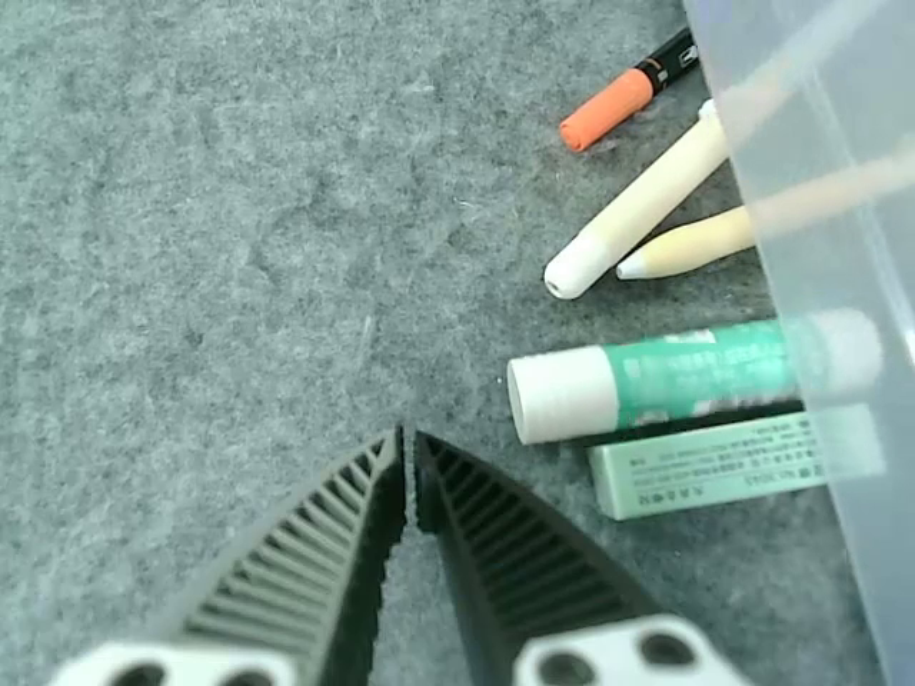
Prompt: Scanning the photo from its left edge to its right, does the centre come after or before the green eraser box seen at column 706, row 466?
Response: Before.

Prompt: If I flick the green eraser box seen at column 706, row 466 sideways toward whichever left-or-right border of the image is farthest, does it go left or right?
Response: Left.

